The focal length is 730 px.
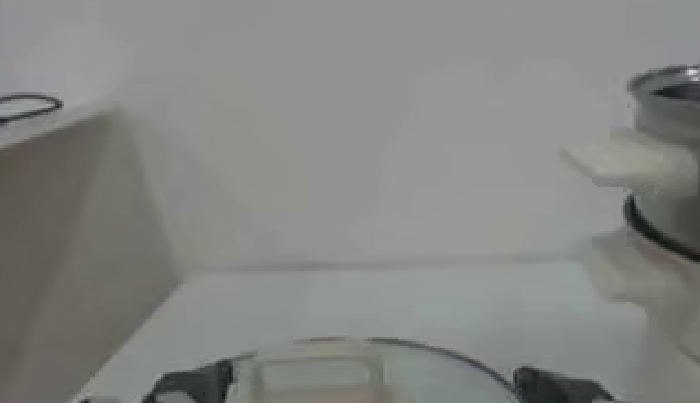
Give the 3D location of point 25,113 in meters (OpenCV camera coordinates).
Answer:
(-0.280, -0.076, 0.620)

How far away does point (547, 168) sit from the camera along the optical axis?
747 millimetres

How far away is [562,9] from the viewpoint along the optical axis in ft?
2.343

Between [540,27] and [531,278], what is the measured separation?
249 millimetres

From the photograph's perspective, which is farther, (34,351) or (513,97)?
(34,351)

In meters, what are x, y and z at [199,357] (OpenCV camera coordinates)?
(-0.130, 0.135, 0.625)

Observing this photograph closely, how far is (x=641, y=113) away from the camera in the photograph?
383mm

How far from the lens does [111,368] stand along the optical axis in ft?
2.061

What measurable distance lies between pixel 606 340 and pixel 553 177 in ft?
0.710

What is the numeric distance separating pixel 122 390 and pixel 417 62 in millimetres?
420

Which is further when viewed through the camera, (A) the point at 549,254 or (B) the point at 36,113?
(A) the point at 549,254

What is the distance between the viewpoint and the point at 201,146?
795 mm

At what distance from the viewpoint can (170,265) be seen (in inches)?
32.68

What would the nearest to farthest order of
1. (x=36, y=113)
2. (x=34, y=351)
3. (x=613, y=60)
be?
(x=36, y=113) < (x=613, y=60) < (x=34, y=351)

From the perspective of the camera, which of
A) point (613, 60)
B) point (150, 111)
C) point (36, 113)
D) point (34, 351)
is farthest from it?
point (34, 351)

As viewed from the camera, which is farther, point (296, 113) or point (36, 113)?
point (296, 113)

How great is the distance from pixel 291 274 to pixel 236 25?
0.270 metres

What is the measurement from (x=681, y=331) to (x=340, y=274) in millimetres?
442

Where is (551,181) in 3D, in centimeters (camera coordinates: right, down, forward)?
(20.8, -2.0, 74.9)

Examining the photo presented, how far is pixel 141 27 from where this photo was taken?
77.6 cm

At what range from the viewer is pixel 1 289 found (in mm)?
869

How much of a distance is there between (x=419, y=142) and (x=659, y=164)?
43.0 centimetres

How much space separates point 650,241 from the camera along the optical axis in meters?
0.372
